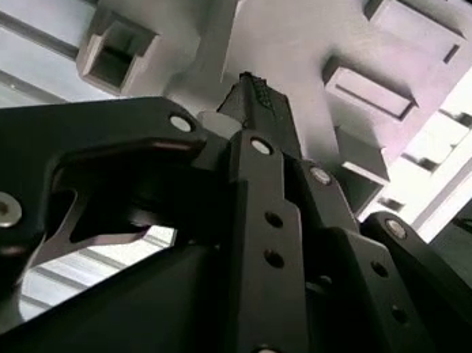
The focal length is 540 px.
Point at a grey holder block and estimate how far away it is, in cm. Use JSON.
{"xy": [116, 53], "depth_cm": 32.6}
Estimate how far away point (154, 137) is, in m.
0.109
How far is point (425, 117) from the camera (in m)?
0.342
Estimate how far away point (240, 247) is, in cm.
8.5
